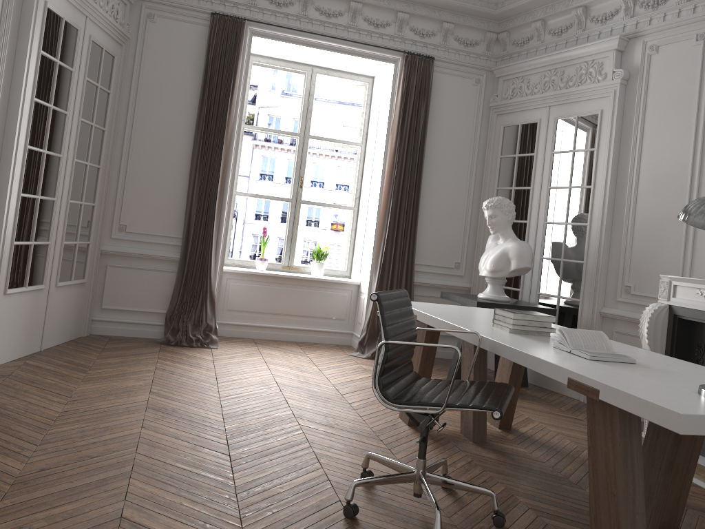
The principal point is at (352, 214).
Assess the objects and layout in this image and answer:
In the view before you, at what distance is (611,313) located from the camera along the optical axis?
5032 millimetres

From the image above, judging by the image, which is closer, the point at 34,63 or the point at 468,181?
the point at 34,63

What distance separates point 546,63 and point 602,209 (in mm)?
1622

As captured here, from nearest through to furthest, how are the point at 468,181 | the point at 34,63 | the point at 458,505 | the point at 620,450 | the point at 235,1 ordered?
the point at 620,450, the point at 458,505, the point at 34,63, the point at 235,1, the point at 468,181

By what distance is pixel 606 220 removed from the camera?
515 cm

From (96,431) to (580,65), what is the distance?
489 centimetres

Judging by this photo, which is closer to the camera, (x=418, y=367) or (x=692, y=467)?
(x=692, y=467)

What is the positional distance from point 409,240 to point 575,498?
3528mm

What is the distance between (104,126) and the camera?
5.35 m

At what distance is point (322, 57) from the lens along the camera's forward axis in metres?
6.52

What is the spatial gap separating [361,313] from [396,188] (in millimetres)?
1363

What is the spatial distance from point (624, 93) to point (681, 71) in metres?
0.50

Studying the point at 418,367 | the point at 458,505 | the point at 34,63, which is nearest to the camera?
the point at 458,505

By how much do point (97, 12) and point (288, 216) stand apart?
9.47 ft

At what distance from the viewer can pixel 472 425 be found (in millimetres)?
3700

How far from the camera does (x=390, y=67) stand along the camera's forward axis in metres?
6.49

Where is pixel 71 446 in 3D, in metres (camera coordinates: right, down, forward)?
(-1.33, 1.10, 2.89)

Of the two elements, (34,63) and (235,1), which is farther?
(235,1)

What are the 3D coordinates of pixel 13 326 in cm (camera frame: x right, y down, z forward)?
(-238, 78, 427)

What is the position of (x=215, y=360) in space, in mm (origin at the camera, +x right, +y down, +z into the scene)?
(-1140, 1213, 5074)

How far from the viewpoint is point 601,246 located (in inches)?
203

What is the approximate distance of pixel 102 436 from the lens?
121 inches

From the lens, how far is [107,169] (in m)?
5.47
